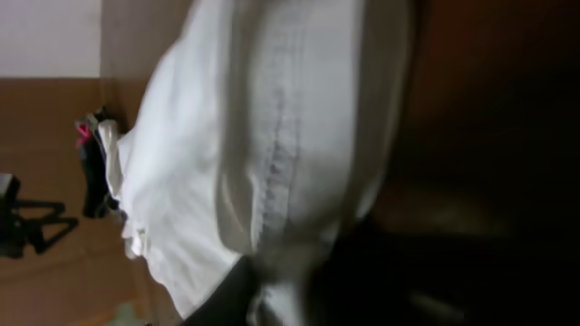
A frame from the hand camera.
From this vantage point, how far off is the spot at pixel (82,311) in cm? Tell me briefly. Somewhere near 96.4cm.
Is the spot at pixel (65,148) or the spot at pixel (57,19) the nearer one? Tell me briefly. Going with the spot at pixel (57,19).
I need the actual distance from the spot at pixel (76,173) to the spot at pixel (57,19), not the on-screen one. I need it in cm. Tell me briefly. About 50.0cm, straight-line.
